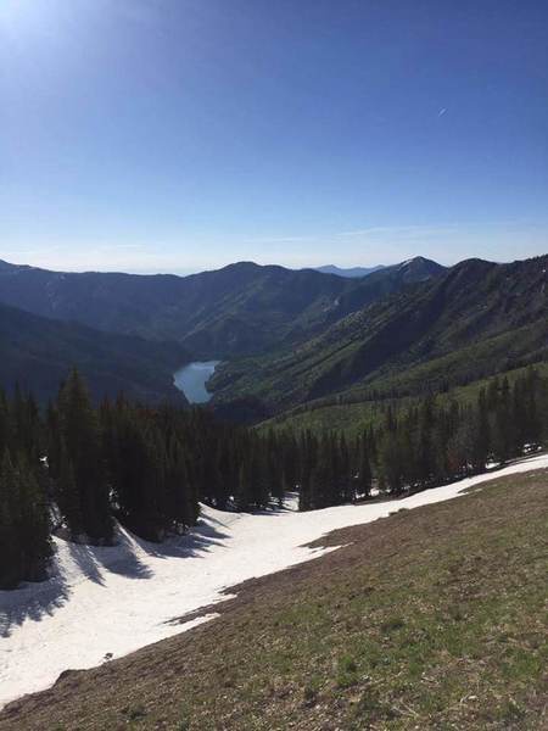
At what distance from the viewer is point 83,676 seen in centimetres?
2431

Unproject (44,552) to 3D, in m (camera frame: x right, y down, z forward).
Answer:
(-19.30, 15.72, 43.19)

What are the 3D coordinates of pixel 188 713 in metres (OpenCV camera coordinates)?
(-2.50, 10.11, 14.94)

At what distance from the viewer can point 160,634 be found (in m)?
29.9

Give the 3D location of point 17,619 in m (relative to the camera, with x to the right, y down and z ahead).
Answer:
(-17.66, 17.49, 35.38)

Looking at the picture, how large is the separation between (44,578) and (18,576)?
7.13 feet

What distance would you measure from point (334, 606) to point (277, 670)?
5763 mm

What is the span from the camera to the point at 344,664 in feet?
48.3

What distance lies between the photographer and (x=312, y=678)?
14.7 m

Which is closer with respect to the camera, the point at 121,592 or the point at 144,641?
the point at 144,641

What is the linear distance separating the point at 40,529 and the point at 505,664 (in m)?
40.1

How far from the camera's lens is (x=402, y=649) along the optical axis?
581 inches

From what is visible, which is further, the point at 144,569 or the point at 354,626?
the point at 144,569

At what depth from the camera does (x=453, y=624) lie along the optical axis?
15789 millimetres

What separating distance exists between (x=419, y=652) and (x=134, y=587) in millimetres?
34198

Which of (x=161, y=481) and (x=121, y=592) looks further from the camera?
(x=161, y=481)

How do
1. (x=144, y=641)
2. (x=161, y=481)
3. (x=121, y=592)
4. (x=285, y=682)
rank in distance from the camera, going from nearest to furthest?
(x=285, y=682), (x=144, y=641), (x=121, y=592), (x=161, y=481)

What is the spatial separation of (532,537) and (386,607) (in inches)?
334

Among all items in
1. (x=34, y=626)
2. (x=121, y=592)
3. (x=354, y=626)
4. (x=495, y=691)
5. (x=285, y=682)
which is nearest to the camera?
(x=495, y=691)

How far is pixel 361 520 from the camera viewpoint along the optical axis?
5925 cm

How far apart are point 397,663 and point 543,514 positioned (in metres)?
17.0

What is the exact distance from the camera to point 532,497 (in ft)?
113

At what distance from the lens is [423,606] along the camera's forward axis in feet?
58.6
